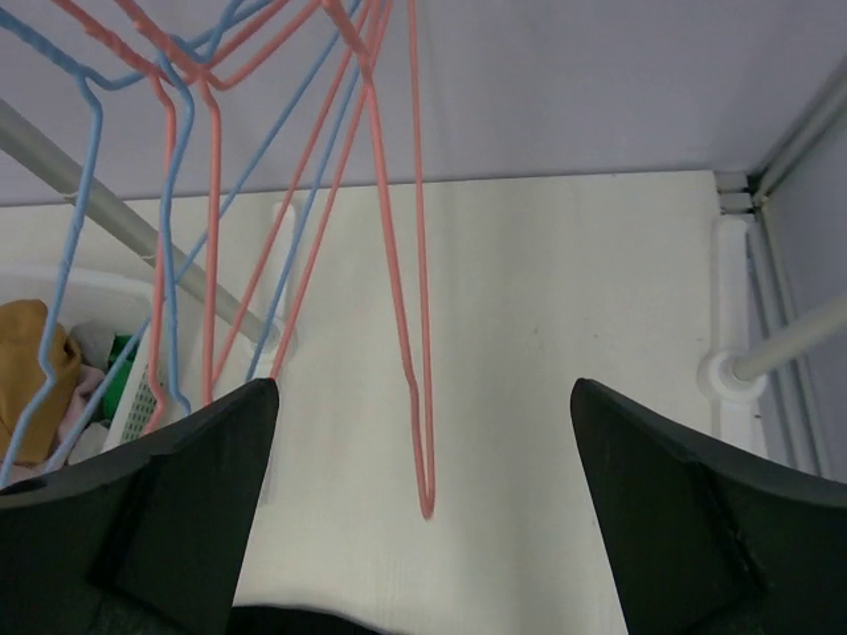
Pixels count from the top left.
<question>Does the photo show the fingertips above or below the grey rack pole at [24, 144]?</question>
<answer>In the photo, the fingertips are below the grey rack pole at [24, 144].</answer>
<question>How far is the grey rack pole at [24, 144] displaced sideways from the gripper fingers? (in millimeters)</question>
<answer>Should be 208 mm to the left.</answer>
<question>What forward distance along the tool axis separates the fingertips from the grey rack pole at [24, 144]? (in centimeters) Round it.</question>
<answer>Estimated 16 cm.</answer>
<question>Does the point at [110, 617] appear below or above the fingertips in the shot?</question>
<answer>In the shot, the point at [110, 617] is below the fingertips.</answer>
